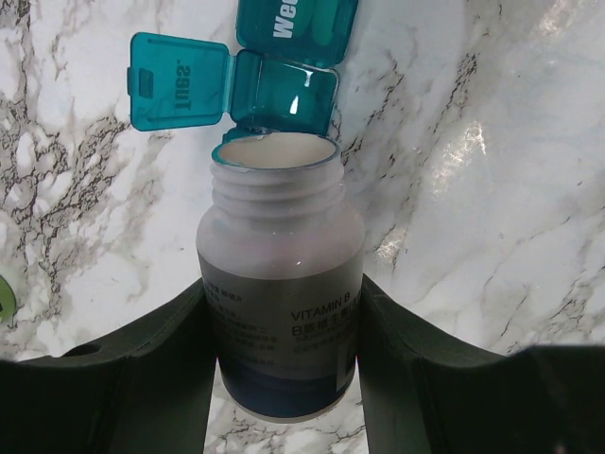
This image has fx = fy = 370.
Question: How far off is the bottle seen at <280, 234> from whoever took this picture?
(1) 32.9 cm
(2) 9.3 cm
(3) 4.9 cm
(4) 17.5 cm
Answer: (2) 9.3 cm

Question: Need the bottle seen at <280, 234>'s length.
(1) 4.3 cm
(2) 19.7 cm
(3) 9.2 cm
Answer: (3) 9.2 cm

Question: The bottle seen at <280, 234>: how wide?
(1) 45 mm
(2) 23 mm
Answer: (1) 45 mm

